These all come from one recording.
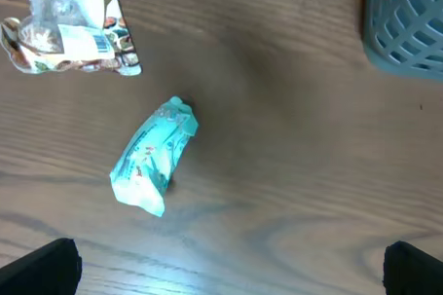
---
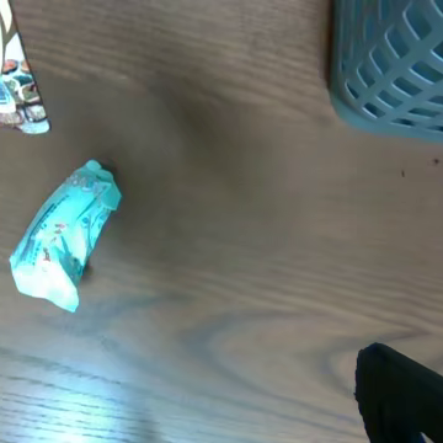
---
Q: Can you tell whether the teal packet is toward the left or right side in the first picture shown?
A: left
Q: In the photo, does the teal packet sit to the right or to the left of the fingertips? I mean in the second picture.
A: left
